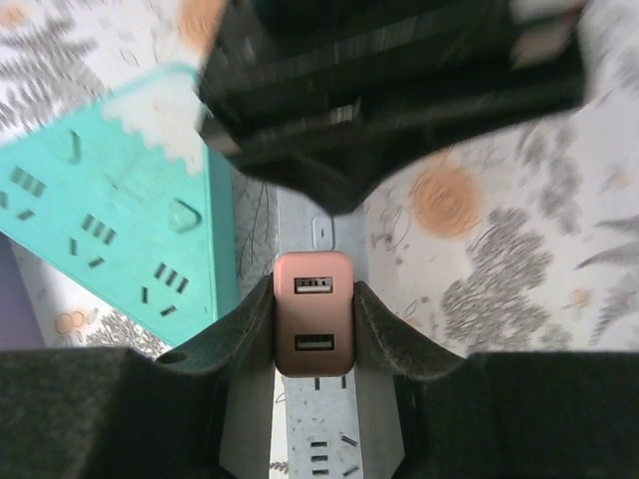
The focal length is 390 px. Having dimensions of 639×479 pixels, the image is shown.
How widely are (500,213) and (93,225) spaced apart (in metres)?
0.215

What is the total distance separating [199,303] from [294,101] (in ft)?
0.383

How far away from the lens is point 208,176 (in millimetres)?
179

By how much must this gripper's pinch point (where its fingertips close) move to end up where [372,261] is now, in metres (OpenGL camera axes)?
(0.031, 0.006, -0.071)

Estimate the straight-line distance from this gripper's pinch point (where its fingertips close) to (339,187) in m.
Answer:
0.041

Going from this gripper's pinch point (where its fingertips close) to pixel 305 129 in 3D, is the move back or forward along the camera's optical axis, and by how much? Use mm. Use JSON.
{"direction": "back", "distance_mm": 44}

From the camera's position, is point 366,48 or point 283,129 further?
point 283,129

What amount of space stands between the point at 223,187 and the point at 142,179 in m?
0.037

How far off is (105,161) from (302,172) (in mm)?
101

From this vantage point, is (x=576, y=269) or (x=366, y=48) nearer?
(x=366, y=48)

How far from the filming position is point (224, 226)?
193mm

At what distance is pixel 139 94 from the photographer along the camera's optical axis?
0.179 meters

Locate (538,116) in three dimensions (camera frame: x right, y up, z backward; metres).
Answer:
(0.053, 0.030, -0.095)

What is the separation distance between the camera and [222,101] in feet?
0.326

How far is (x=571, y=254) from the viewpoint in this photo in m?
0.223

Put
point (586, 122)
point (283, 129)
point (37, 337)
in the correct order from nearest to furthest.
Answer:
1. point (283, 129)
2. point (37, 337)
3. point (586, 122)

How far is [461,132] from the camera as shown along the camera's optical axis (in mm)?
106

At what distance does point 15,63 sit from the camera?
0.748ft

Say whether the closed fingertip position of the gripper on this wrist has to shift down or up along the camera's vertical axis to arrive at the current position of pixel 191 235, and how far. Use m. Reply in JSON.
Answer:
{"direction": "up", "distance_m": 0.020}

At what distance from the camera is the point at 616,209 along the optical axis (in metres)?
0.227

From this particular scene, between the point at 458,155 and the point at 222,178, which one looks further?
the point at 458,155

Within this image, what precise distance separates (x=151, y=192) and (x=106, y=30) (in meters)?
0.124

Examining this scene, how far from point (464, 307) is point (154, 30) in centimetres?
24.3

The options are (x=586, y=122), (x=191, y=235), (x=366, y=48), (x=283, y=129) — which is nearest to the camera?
(x=366, y=48)

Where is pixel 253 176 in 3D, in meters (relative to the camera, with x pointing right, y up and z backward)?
(-0.023, 0.021, -0.133)

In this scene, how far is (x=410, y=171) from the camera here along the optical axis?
226 millimetres

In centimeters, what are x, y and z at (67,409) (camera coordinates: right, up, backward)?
(-2.0, -1.4, -3.1)
